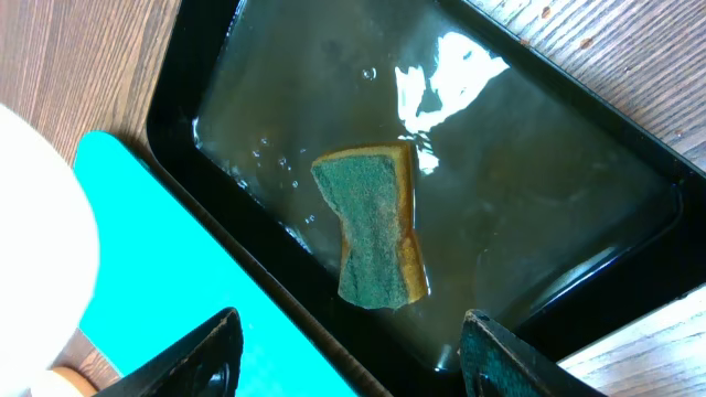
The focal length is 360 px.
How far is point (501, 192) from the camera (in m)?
0.188
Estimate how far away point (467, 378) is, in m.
0.090
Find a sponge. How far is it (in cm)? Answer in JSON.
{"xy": [375, 225], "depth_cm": 20.4}
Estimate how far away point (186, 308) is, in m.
0.355
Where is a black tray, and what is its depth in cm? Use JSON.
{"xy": [552, 189], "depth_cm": 17.7}
